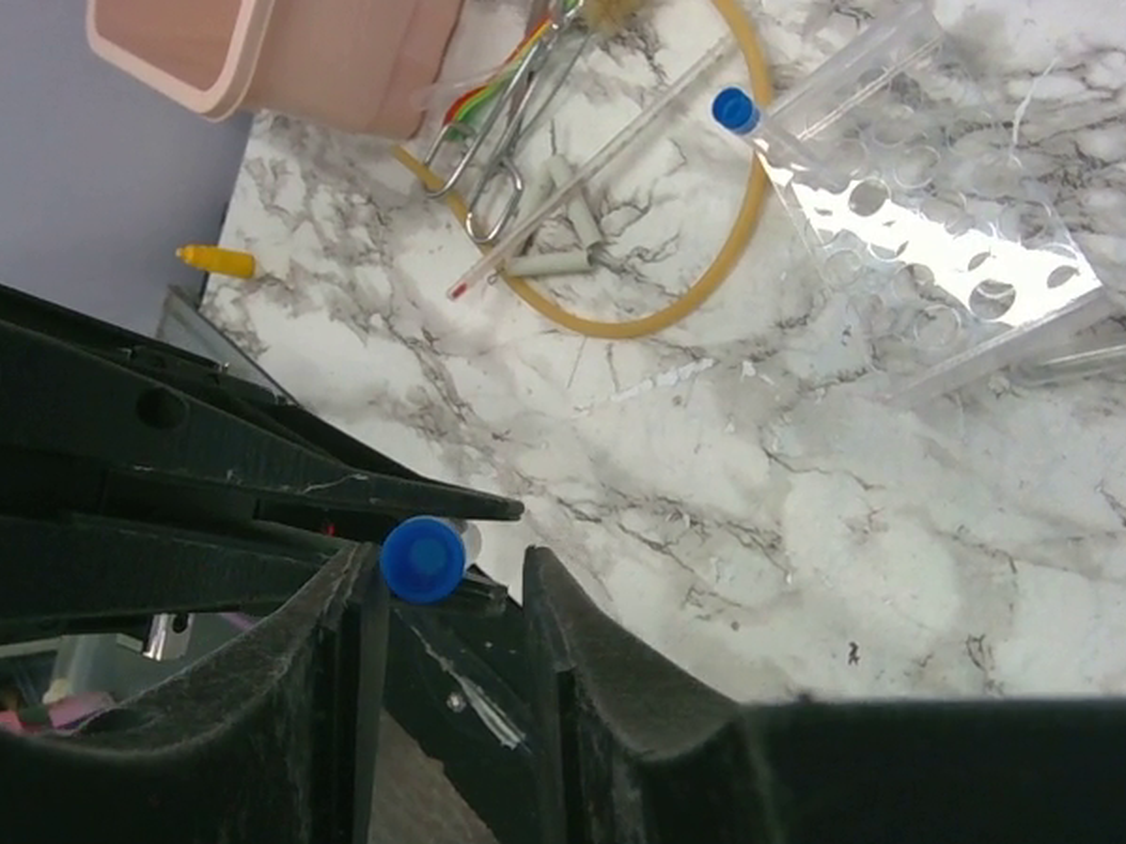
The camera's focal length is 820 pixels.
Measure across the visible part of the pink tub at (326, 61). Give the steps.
Actual span ≈ 19.1 cm
Opposite edges: (121, 69), (438, 69)
Span in the image = 438 - 121 = 317 px
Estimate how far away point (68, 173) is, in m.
0.647
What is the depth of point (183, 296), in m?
0.737
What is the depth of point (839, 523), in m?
0.346
